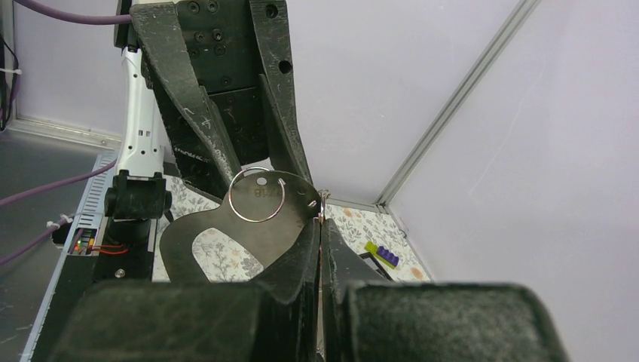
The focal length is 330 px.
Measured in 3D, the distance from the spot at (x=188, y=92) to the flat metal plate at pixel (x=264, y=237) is 83 millimetres.
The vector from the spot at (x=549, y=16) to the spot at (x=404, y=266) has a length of 713 millimetres.
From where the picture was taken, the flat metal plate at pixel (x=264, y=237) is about 150 millimetres away.
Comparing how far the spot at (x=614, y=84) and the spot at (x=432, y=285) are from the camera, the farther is the spot at (x=614, y=84).
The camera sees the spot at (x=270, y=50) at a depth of 180 millimetres.
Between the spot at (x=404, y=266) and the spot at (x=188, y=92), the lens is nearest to the spot at (x=188, y=92).
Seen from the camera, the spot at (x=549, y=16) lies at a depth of 768 millimetres.
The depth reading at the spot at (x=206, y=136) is 158 millimetres.
